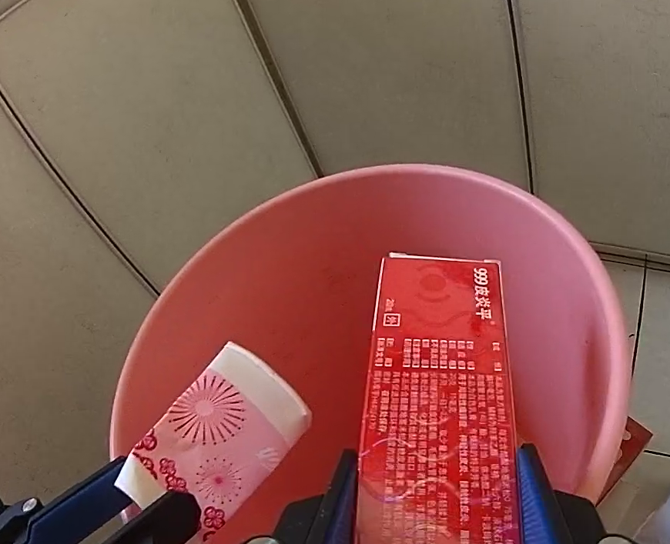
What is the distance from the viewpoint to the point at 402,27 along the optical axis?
55.5 centimetres

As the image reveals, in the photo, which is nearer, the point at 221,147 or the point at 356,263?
the point at 356,263

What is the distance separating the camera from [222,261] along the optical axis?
0.258 meters

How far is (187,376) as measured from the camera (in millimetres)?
243

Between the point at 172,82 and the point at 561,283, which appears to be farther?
the point at 172,82

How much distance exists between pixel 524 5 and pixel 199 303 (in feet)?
1.546

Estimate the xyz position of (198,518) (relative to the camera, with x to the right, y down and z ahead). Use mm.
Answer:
(-50, 80, 140)

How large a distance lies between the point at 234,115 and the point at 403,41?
25.8 centimetres

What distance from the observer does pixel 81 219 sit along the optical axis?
0.492m

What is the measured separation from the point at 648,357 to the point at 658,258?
163 millimetres

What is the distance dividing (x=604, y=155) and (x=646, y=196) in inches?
3.53

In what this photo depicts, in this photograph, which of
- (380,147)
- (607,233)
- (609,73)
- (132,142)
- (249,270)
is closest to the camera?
(249,270)

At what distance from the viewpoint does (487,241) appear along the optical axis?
229 millimetres

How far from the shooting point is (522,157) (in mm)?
620

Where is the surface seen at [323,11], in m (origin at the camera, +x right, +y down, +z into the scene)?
(-0.033, -0.358, 0.586)

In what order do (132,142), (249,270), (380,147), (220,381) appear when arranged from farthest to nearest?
(380,147) → (132,142) → (249,270) → (220,381)

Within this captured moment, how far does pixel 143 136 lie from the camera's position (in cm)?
54.6

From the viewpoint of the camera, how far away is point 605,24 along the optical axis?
415mm

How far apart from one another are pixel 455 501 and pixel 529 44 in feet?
1.791

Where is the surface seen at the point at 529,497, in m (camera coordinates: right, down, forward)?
(0.042, 0.050, 0.090)

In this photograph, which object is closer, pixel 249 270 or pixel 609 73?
pixel 249 270

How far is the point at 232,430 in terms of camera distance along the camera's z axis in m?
0.171
